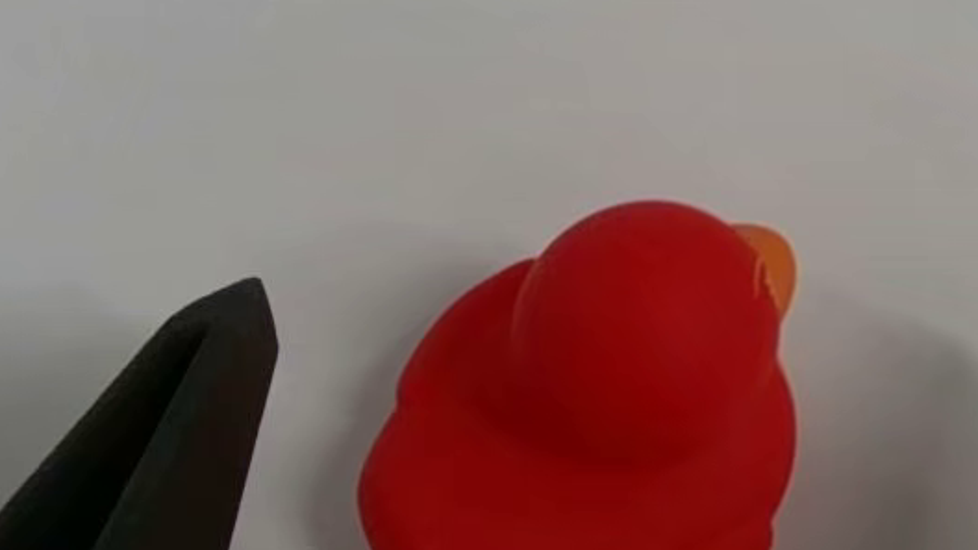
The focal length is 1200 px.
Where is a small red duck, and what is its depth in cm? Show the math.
Location: (578, 467)
Opposite edges: (388, 421), (793, 421)
Span in pixels = 793 - 388 = 405 px
Actual span ≈ 4.5 cm
Distance = focal length × actual span / span in pixels = 1200 × 4.5 / 405 = 13.3 cm
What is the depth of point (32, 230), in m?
0.168
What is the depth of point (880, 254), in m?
0.161
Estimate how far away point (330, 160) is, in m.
0.170
